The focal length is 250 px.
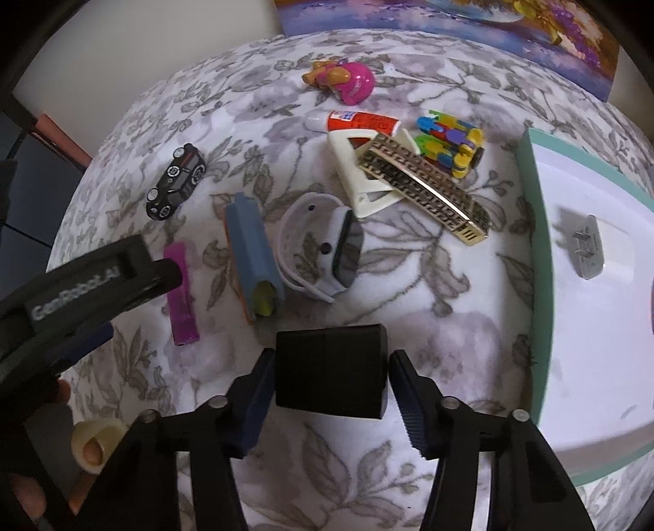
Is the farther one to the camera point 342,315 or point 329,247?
point 342,315

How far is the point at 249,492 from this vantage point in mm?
117

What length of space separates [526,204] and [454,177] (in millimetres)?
55

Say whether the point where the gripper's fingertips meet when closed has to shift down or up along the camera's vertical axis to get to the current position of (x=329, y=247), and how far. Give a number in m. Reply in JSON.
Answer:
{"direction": "up", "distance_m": 0.055}

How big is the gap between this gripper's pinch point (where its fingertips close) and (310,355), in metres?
0.023

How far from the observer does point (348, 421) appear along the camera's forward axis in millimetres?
121

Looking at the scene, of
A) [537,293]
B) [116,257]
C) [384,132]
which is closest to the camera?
[116,257]

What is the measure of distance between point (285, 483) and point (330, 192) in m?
0.187

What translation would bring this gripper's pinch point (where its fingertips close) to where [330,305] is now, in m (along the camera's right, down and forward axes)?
(-0.002, -0.027, 0.010)

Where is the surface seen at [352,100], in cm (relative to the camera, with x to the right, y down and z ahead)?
(1.7, -15.9, 16.9)

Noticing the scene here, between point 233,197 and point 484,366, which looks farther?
point 233,197

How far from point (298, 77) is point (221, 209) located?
0.165m

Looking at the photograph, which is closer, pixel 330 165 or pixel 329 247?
pixel 329 247

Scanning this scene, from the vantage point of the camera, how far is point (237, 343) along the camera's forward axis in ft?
0.474

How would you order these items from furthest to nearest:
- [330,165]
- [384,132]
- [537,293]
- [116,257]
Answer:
[330,165] > [384,132] > [537,293] > [116,257]

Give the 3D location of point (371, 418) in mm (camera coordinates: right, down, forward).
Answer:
(17, 56, 96)

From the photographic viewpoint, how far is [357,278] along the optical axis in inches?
5.50

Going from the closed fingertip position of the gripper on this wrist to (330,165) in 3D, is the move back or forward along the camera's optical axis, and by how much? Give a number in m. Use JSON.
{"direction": "forward", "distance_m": 0.034}

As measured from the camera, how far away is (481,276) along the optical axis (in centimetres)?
12.5

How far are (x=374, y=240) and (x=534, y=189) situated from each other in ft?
0.360

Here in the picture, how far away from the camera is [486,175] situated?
13.8 cm

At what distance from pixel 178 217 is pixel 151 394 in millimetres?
152

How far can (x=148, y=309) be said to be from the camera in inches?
6.58

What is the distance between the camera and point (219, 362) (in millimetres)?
144

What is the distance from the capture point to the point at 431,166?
11.7cm

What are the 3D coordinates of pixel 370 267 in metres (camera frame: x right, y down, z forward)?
(0.022, -0.011, 0.140)

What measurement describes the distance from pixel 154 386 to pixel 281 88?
30.1cm
